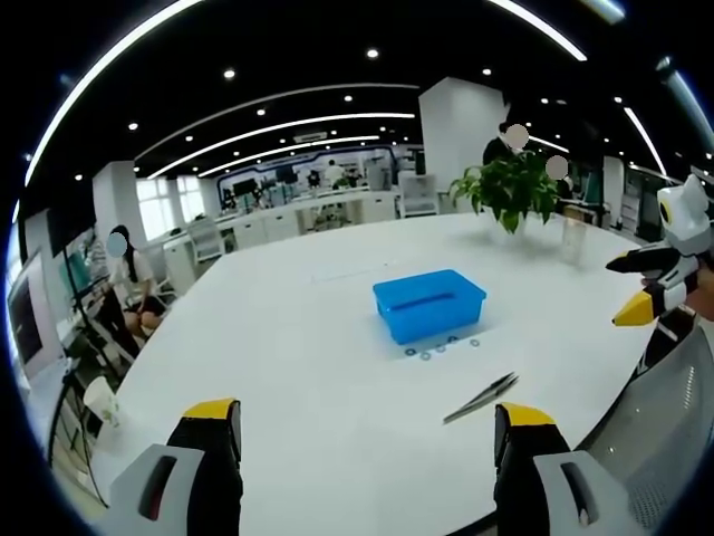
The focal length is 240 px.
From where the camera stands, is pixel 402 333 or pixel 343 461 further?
pixel 402 333

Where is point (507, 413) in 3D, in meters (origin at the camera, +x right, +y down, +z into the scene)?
(0.061, 0.055, 0.082)

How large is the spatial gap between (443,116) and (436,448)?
3727 millimetres

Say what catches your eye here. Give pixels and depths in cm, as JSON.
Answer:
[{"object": "tweezers", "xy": [480, 398], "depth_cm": 24.2}]

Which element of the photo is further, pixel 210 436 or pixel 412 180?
pixel 412 180

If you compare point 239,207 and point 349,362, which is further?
point 239,207

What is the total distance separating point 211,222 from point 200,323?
8.319 ft

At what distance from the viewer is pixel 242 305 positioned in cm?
51.7

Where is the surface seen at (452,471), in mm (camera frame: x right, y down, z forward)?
(80, 176, 169)

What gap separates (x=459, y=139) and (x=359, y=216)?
5.633 ft

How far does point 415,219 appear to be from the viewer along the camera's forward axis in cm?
114.8

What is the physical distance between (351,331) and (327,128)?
5.810 metres

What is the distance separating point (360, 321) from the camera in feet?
1.373

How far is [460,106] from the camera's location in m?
2.250

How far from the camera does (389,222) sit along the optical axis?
3.647 feet

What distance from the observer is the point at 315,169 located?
198.28 inches

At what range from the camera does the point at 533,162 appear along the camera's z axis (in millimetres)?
523

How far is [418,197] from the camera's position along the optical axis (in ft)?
8.702
